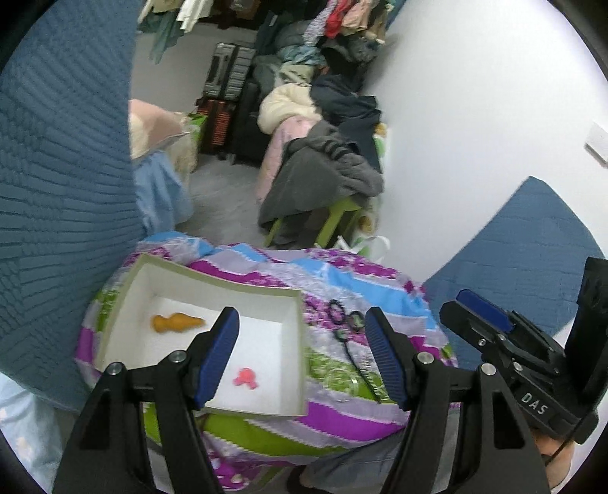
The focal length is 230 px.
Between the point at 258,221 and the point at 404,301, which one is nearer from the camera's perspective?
the point at 404,301

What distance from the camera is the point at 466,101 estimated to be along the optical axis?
0.543 m

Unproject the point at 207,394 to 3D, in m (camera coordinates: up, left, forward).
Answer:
(-0.051, 0.033, 0.067)

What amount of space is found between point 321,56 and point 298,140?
773 mm

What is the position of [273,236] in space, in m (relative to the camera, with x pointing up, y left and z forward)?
(0.063, 0.130, 1.070)

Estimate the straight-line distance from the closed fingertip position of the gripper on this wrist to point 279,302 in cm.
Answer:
22.0

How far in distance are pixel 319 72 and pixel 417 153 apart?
0.890 meters

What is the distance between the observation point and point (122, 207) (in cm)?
27.5

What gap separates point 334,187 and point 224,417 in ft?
2.304

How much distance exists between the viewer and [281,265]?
465 mm

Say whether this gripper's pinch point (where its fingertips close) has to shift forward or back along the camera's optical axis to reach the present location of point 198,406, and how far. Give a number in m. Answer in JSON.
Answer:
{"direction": "back", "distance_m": 0.071}

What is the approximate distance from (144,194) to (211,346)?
42.2cm

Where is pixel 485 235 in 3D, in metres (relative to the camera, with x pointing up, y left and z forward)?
(0.041, -0.477, 0.466)

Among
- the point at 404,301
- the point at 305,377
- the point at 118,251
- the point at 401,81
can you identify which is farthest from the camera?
the point at 401,81

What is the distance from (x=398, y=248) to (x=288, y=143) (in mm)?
626

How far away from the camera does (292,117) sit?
3.307 feet

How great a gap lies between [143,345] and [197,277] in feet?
0.490

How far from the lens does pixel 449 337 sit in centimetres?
49.1

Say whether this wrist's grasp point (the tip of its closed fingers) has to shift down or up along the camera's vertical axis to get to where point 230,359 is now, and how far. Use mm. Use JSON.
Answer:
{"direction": "down", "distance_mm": 133}

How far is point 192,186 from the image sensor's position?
4.027 feet

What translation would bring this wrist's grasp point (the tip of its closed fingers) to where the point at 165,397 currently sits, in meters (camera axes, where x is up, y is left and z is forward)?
(-0.011, 0.042, -0.078)

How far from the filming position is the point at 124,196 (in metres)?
0.276

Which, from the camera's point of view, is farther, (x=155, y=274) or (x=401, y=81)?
(x=401, y=81)

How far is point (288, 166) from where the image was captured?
89.2cm

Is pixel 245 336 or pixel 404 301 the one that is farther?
pixel 404 301

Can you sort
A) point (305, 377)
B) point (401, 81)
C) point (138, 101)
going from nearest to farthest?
point (305, 377), point (138, 101), point (401, 81)

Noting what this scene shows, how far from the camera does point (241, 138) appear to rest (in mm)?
1392
